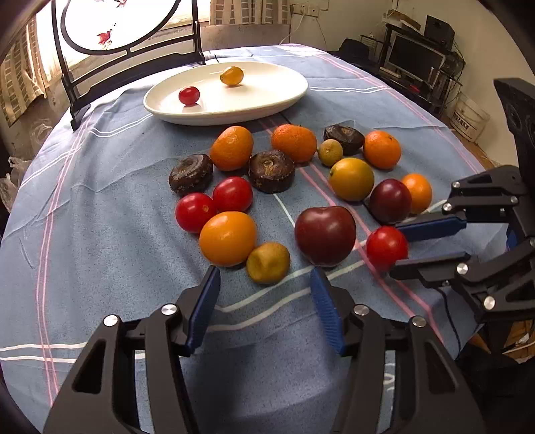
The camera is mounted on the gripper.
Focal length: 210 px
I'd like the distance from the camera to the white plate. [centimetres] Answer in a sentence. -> The camera is separated from the white plate by 29.6 cm.
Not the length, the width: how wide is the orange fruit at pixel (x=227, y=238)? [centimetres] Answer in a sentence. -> The width across the orange fruit at pixel (x=227, y=238) works out to 3.5 cm.
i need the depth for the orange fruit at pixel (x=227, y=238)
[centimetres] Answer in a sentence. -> The depth of the orange fruit at pixel (x=227, y=238) is 11.9 cm.
